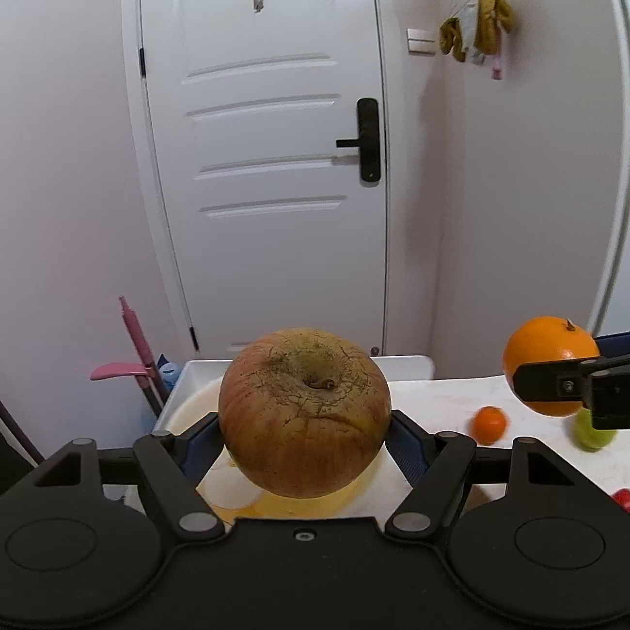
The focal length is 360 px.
est. distance the tan apple at column 303, row 399 to the green apple at column 591, row 438:
328 millimeters
the tan apple at column 303, row 399 width estimate:
63 millimeters
the tan apple at column 303, row 399 range from camera:
120 millimeters
camera depth of the green apple at column 591, row 438:
265 millimeters
